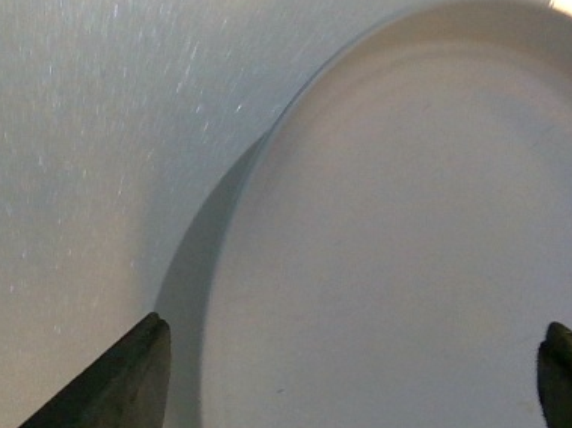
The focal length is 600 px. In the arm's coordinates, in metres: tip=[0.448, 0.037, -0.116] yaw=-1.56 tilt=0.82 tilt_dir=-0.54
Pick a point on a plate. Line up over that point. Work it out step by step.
Plate: at (465, 296)
Where the gripper would land: (212, 323)
Gap right in the picture ≈ 0.080 m
Gap up in the picture ≈ 0.009 m
Picture right, in the arm's axes = (cos(yaw), sin(yaw)) = (cos(-1.56), sin(-1.56)) = (0.011, -1.000)
Picture up, in the arm's axes = (-sin(yaw), cos(yaw)) = (1.000, 0.011)
Move = gap right * picture right + gap up * picture up = 0.080 * (0.011, -1.000) + 0.009 * (1.000, 0.011) = (0.010, -0.080) m
Goal = tip + move = (0.448, 0.037) + (0.010, -0.080) = (0.458, -0.043) m
Length of the move = sqrt(0.010^2 + (-0.080)^2) = 0.081 m
Lined up before the move (within 0.02 m)? 0.081 >= 0.02, so no
